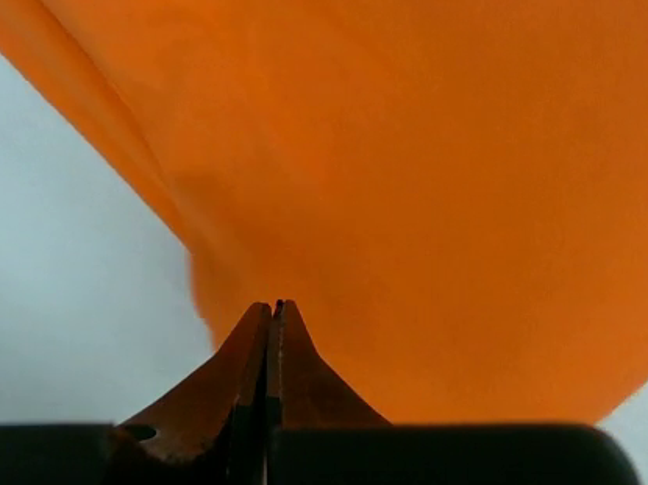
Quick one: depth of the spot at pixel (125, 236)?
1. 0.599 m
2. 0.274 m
2.
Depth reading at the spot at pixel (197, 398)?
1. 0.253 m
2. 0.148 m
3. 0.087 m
3.
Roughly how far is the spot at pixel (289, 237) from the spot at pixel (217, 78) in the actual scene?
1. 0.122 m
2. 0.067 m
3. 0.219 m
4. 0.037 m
2.
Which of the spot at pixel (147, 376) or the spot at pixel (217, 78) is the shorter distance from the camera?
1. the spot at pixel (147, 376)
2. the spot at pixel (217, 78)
2.
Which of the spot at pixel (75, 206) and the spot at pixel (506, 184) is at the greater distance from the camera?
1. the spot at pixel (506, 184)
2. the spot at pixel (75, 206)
2.
